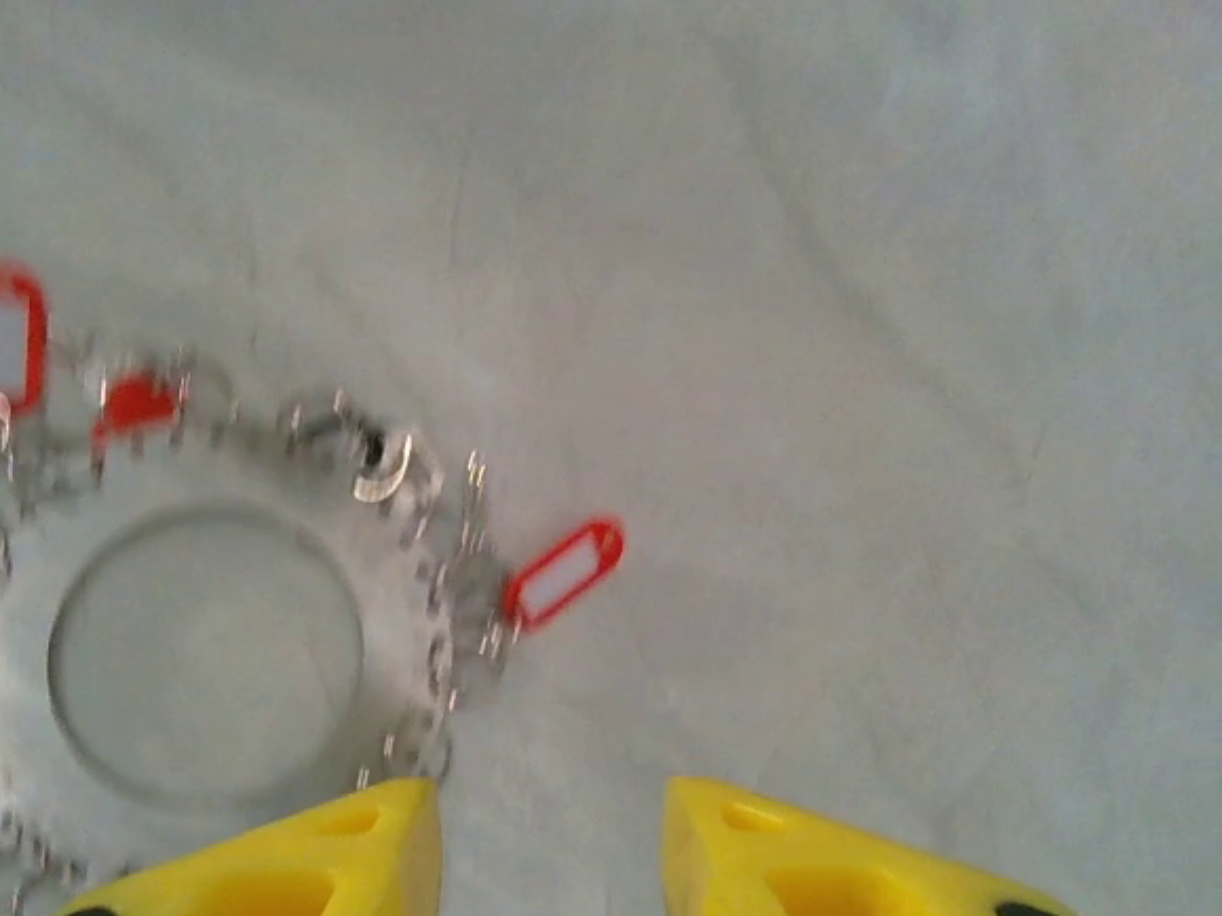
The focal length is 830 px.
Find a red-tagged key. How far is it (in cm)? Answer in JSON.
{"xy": [585, 558], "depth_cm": 27.5}
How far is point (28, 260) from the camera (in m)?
0.256
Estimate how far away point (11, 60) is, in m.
0.269
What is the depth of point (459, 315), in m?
0.287
